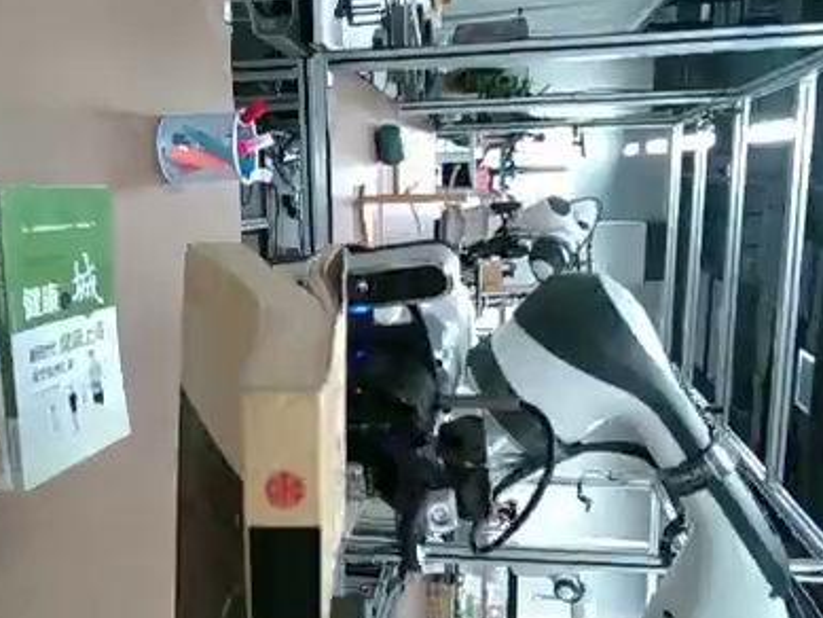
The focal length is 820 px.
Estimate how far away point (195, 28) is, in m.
1.076
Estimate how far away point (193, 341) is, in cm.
17.5
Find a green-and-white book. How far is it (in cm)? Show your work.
Pixel: (51, 233)
Edges: (49, 186), (68, 467)
Size in the image = sqrt((68 - 49)**2 + (467 - 186)**2) = 282 px
Actual size ~ 23.8 cm
Depth = focal length * actual size / size in the image = 820 * 23.8 / 282 = 69.2 cm
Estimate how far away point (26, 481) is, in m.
0.649
